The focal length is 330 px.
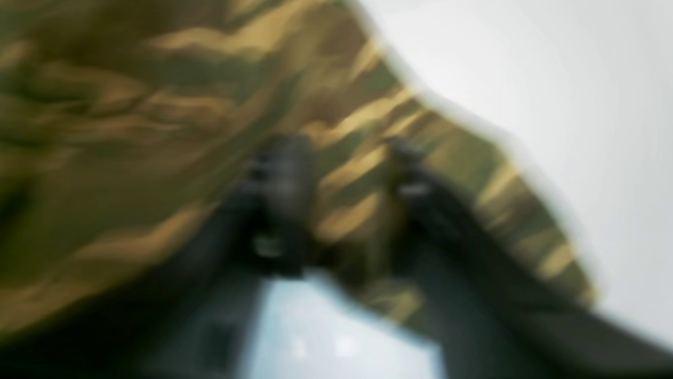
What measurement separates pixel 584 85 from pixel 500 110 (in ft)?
0.196

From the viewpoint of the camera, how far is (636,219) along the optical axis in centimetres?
19.3

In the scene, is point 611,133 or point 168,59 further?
point 611,133

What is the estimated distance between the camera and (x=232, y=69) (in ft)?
0.451

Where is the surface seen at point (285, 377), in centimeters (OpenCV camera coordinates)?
(-2.3, 8.5, 15.0)

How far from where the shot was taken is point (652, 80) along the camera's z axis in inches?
7.86

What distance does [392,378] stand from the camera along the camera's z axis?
159 mm

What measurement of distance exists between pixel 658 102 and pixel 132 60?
11.47 inches

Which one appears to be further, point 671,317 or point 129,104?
point 671,317

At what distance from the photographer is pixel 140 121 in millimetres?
133

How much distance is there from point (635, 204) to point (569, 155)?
5.5 cm

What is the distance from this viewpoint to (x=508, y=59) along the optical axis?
0.179 meters

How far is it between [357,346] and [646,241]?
18.6 centimetres

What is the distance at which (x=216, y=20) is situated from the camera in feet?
0.454

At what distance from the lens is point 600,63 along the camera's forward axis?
0.192 m

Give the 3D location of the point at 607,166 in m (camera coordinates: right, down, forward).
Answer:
(0.160, -0.013, 0.191)

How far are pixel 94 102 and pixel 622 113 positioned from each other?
27.5 centimetres

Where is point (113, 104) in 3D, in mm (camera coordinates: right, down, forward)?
(-89, -34, 132)

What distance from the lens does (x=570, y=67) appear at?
18.7cm

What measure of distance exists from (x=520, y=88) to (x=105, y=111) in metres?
0.200

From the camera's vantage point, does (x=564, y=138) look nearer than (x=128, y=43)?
No
